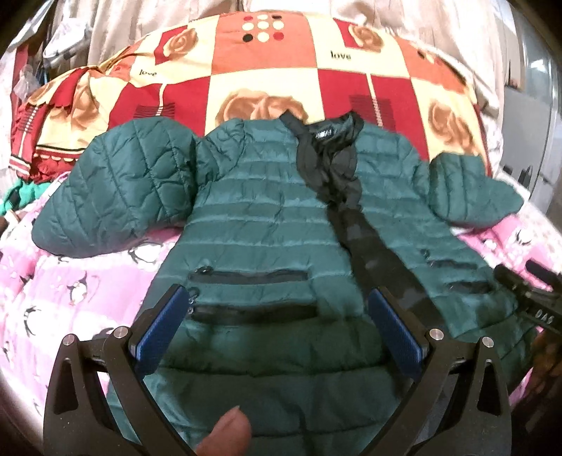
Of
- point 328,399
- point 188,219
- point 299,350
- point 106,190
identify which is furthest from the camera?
point 188,219

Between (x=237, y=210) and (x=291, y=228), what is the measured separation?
3.06 inches

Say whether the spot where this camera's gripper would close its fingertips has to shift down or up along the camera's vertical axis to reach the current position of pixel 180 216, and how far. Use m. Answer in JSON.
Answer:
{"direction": "up", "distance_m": 0.054}

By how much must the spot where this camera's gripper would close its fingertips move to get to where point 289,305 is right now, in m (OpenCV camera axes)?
(0.009, 0.025, 0.035)

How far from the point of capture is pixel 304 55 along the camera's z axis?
15.81 inches

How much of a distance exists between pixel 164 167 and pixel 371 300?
27.1cm

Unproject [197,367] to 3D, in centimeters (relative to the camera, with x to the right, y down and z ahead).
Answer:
(-5.5, 9.4, 11.9)

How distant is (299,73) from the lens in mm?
411

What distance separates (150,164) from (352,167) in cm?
33.2

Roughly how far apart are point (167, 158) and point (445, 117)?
26.23 inches

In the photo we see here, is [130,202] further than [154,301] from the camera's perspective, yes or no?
Yes

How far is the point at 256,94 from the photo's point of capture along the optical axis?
1.382ft

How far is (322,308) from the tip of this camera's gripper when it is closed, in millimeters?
54

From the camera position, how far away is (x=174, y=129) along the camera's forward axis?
0.266m

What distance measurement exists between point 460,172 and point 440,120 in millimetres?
207

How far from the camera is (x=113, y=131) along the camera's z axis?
0.203 meters

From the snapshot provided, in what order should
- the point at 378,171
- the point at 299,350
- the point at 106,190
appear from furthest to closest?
the point at 378,171 > the point at 106,190 > the point at 299,350

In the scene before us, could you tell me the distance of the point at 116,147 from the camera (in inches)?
8.04

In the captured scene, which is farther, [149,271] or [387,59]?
[387,59]

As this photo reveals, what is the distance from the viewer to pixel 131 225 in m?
0.216

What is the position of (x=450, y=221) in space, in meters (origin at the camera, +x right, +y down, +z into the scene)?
(0.329, -0.016, 0.318)

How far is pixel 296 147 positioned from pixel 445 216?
31.7 centimetres

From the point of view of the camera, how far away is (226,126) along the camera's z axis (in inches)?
14.90

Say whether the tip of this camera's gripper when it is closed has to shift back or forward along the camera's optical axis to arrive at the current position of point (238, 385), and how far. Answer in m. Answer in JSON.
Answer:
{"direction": "back", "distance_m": 0.021}

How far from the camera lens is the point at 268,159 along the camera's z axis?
1.205 feet

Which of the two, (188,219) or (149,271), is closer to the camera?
(149,271)

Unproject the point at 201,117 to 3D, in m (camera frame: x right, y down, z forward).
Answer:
(-0.177, -0.259, 0.427)
